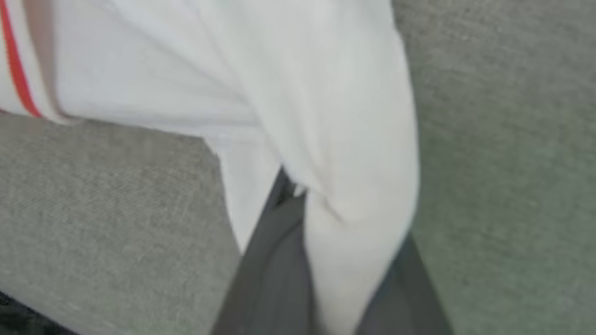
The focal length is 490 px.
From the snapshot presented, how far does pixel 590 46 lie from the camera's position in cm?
10.8

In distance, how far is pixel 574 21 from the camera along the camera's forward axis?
107 mm

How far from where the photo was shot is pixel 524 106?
0.115 m

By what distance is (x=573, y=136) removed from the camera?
0.115 meters

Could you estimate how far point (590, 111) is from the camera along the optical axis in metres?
0.112

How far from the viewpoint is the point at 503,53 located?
0.112 meters

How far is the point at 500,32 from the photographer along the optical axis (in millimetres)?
110

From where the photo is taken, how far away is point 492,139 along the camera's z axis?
119 mm

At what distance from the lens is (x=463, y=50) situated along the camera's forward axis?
114mm
